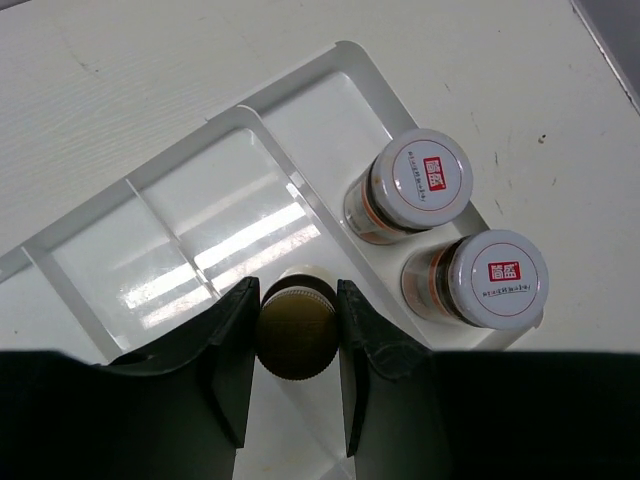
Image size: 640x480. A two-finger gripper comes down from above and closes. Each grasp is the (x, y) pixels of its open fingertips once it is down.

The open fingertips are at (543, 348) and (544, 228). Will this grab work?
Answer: No

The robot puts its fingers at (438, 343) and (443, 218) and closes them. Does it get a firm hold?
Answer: No

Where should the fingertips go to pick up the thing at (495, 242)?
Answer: [[468, 221], [483, 344]]

